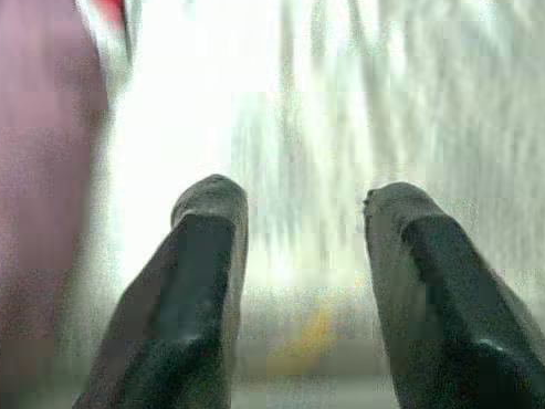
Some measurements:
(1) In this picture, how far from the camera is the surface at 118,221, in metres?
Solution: approximately 0.205 metres
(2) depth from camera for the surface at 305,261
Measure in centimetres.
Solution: approximately 22.1 centimetres
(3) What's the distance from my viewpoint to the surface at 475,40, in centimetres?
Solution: approximately 34.2 centimetres
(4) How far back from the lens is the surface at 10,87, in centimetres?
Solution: approximately 21.3 centimetres
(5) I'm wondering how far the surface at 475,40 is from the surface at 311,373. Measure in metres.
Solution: approximately 0.275 metres
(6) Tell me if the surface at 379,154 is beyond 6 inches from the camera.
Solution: yes
